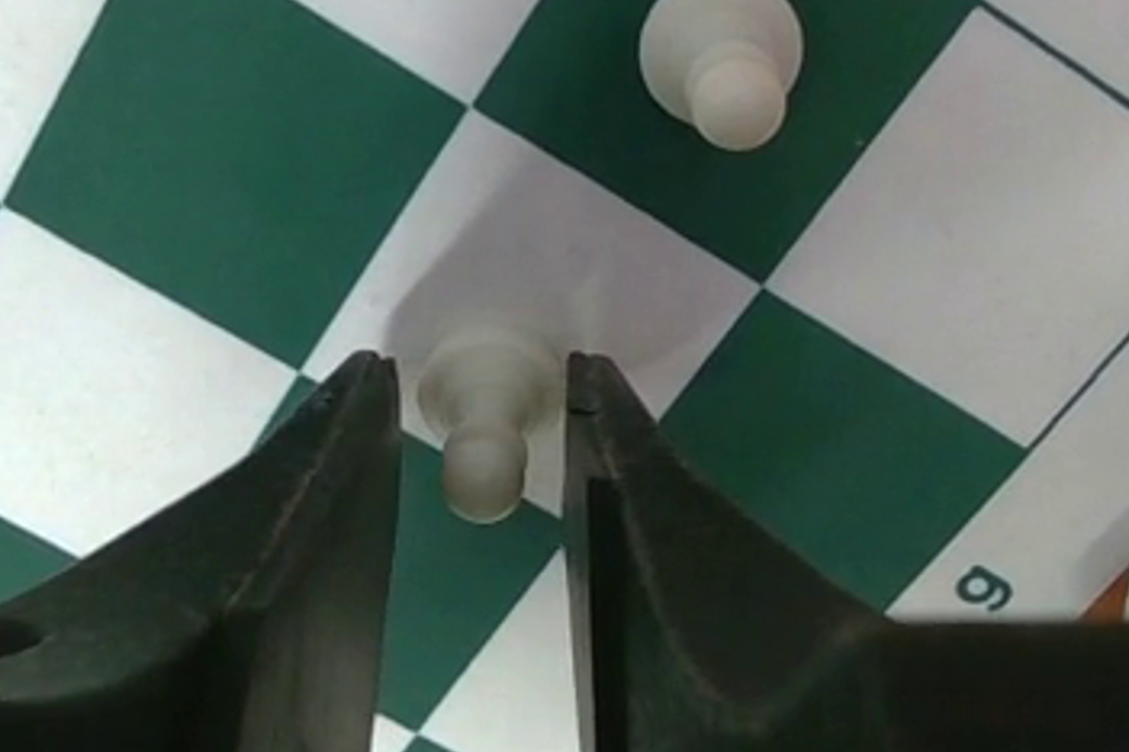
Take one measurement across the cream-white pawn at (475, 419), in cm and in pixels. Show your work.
Actual size ≈ 1.9 cm
Edges: (445, 496), (511, 332)
Apparent size = √((511 − 445)² + (496 − 332)²) = 177 px
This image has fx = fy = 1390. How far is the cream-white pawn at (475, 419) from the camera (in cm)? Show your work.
Distance = focal length × actual size / apparent size = 1390 × 1.9 / 177 = 14.9 cm
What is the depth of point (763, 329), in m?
0.151
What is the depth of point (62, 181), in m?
0.147
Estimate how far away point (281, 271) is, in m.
0.150
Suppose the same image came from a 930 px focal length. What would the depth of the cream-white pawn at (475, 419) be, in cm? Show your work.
Distance = focal length × actual size / apparent size = 930 × 1.9 / 177 = 10.0 cm
